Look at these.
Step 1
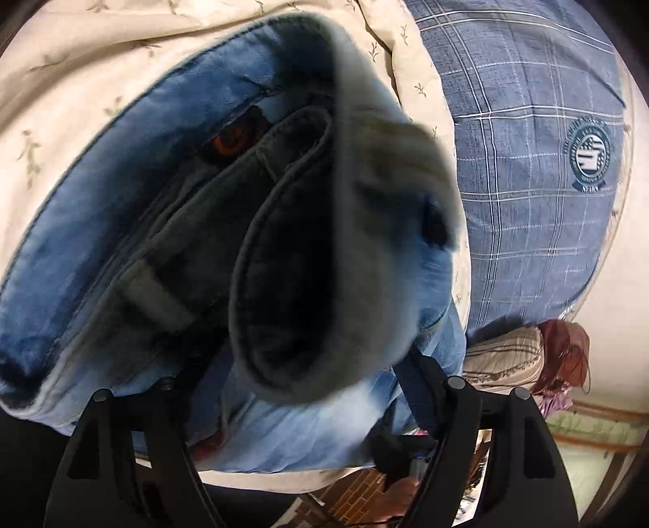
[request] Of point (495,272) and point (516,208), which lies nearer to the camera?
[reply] Point (516,208).
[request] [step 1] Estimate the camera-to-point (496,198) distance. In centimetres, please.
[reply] 32.5 centimeters.
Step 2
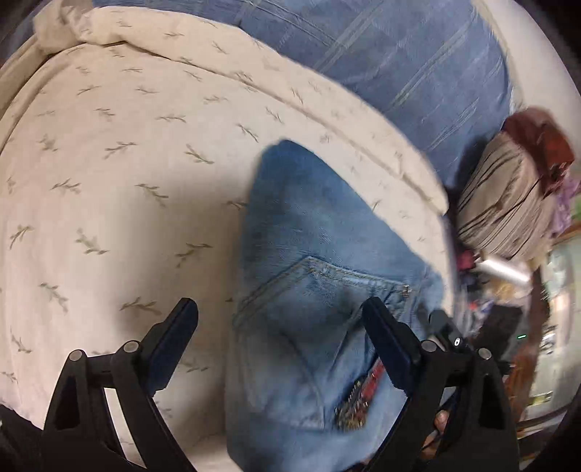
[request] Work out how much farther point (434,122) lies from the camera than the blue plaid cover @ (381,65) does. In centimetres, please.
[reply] 8.5 centimeters.
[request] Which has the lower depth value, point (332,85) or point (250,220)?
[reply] Point (250,220).
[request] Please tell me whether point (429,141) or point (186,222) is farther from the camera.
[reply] Point (429,141).
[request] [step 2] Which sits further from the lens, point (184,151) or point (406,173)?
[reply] Point (406,173).
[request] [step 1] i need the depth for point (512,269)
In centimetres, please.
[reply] 42.1 centimeters.
